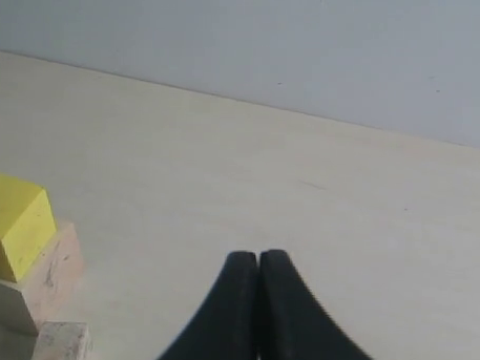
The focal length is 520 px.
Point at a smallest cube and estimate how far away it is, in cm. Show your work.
Pixel: (62, 348)
Opposite edges: (33, 354), (88, 354)
Apparent size = 88 - 33 = 55 px
Real size ≈ 4.5 cm
Depth = focal length · real size / apparent size = 520 · 4.5 / 55 = 42.5 cm
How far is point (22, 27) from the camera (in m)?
0.798
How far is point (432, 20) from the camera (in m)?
0.626
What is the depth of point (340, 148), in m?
0.712
